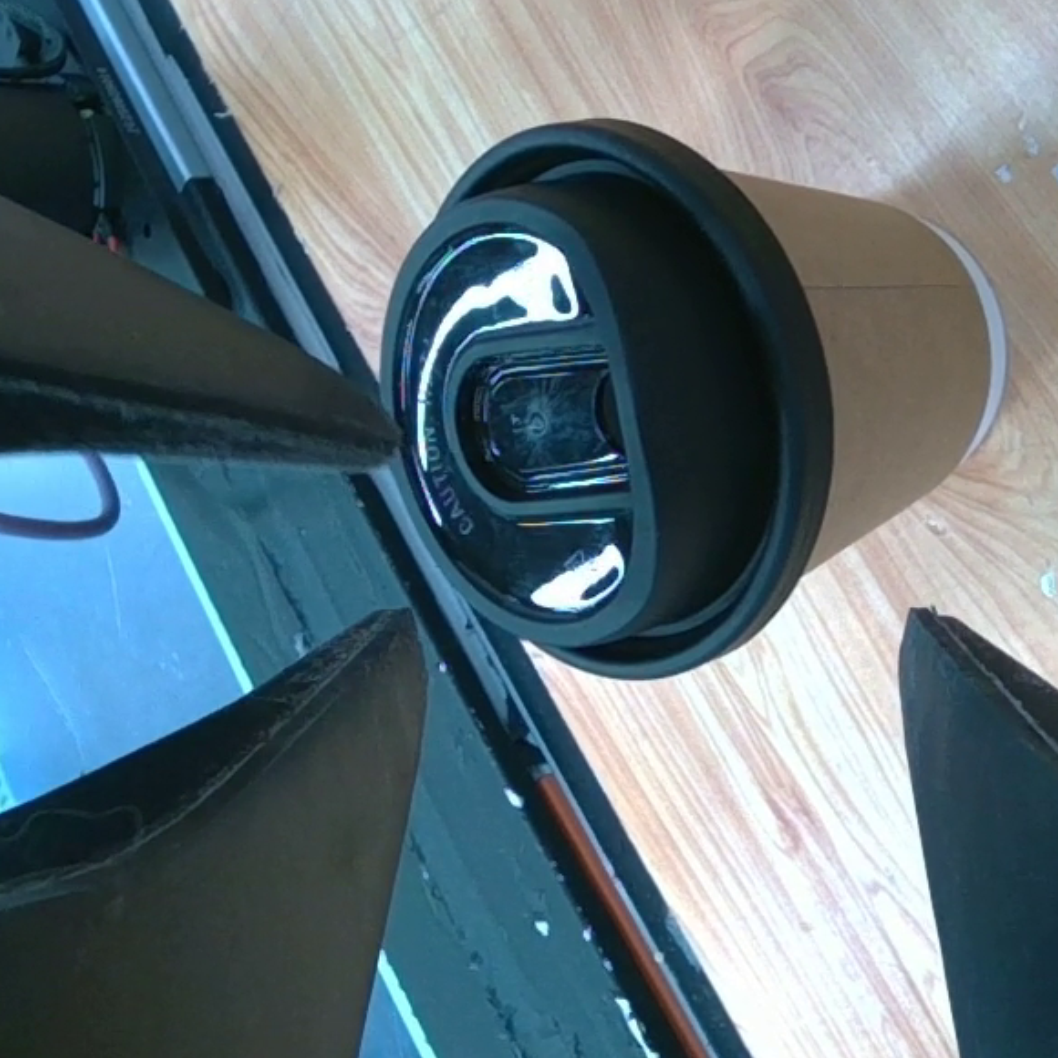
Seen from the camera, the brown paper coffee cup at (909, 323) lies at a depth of 19.5cm.
